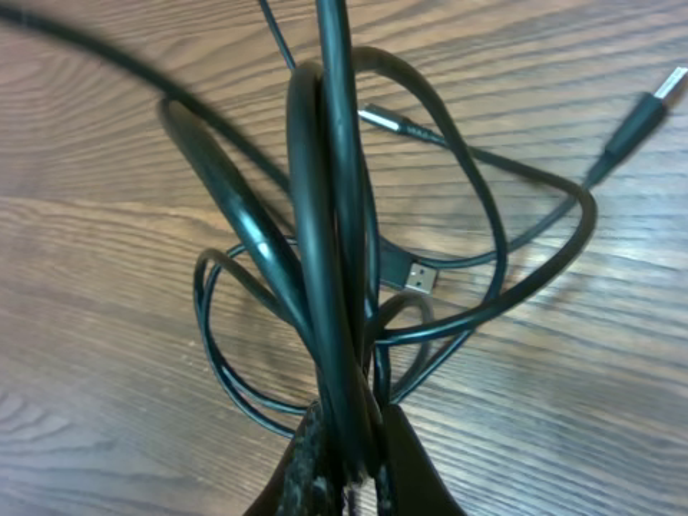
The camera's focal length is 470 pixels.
Out of the point at (475, 95) and the point at (333, 445), the one further from the camera is the point at (475, 95).
Out of the point at (98, 63) and the point at (596, 264), the one further from the camera is the point at (98, 63).
Out of the point at (638, 231) and the point at (50, 52), the one further from the camera is the point at (50, 52).
As far as I can tell, the point at (72, 489) is 34 cm from the camera.
The point at (50, 52) and the point at (72, 489) are 36 cm apart.
From the point at (333, 445) to the point at (98, 63) it is 41 cm.
